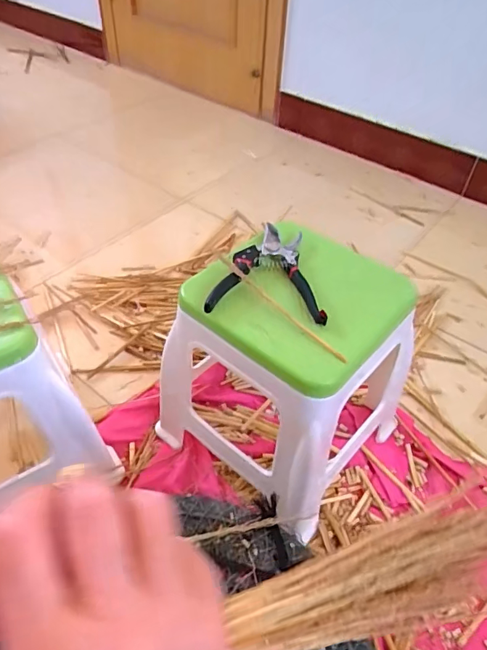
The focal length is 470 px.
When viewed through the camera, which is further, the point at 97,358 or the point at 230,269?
the point at 97,358

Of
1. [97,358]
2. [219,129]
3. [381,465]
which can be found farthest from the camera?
[219,129]

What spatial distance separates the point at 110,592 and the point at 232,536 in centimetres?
35.3

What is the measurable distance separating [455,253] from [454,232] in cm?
8.2

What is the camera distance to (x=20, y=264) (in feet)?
3.75

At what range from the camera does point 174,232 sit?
125.5 cm

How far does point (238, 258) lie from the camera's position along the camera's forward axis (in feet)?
1.96

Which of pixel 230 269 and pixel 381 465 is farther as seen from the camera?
pixel 381 465

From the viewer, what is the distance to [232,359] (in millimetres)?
571

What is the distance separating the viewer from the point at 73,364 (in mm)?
923

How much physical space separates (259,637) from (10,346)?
399 millimetres

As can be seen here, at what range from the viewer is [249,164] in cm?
146.6

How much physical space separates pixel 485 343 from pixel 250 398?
1.714 feet

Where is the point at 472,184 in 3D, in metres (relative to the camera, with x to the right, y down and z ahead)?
(0.650, -0.400, 1.329)

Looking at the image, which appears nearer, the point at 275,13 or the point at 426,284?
the point at 426,284

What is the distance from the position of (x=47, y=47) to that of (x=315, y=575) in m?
2.56

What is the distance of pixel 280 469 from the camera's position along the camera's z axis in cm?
63.2

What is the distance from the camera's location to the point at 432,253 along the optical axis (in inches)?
46.24

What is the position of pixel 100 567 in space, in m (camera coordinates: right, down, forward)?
(-0.048, 0.081, 0.157)

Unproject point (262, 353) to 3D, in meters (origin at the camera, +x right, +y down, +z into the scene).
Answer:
(0.022, 0.031, 0.525)

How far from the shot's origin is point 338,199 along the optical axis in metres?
1.40

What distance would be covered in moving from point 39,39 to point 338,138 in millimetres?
1671

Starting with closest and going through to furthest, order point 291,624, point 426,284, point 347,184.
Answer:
point 291,624, point 426,284, point 347,184
